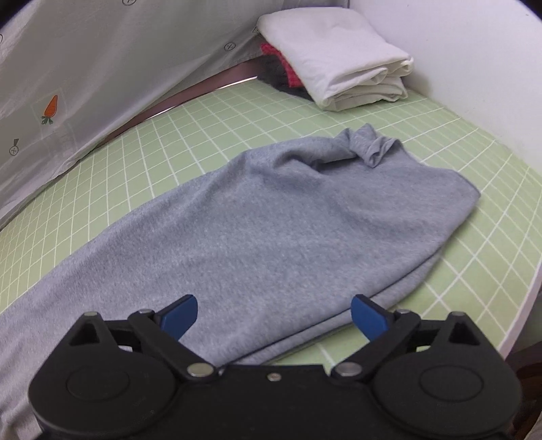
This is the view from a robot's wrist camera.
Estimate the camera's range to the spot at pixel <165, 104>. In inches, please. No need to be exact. I'd estimate 19 in.
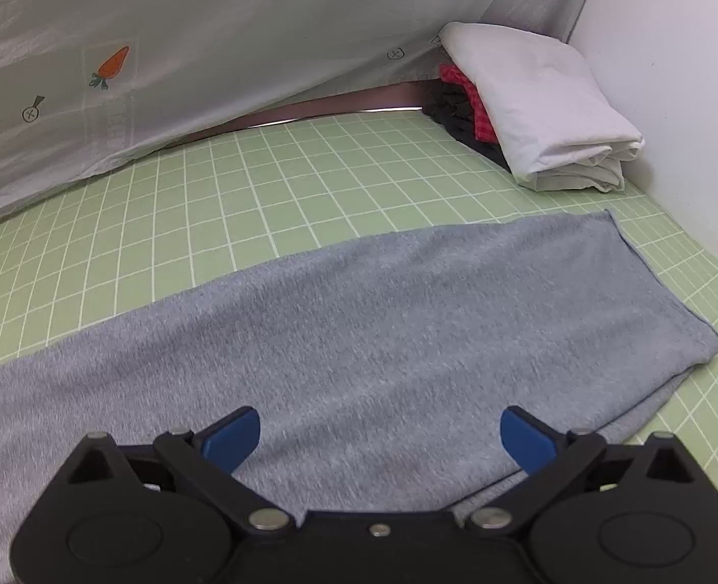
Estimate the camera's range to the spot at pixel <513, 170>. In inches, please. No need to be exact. I'd estimate 17 in.
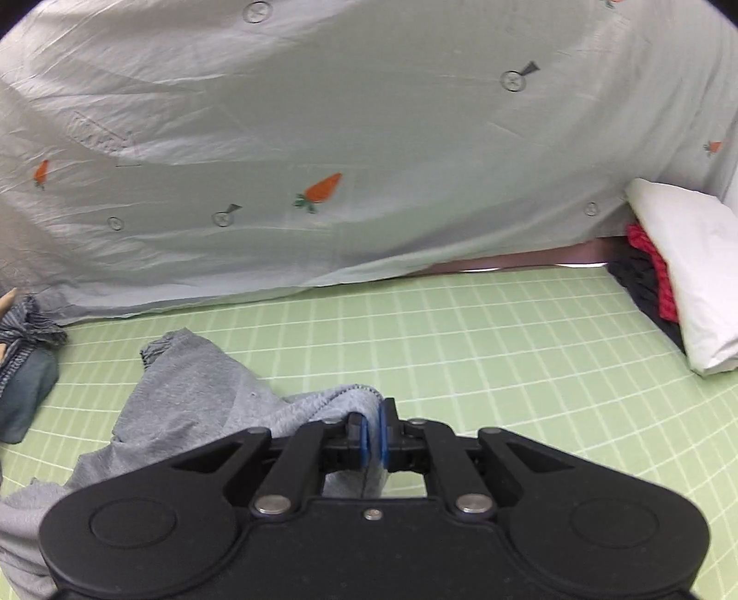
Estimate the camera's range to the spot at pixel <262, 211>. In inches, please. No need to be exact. I'd estimate 16 in.
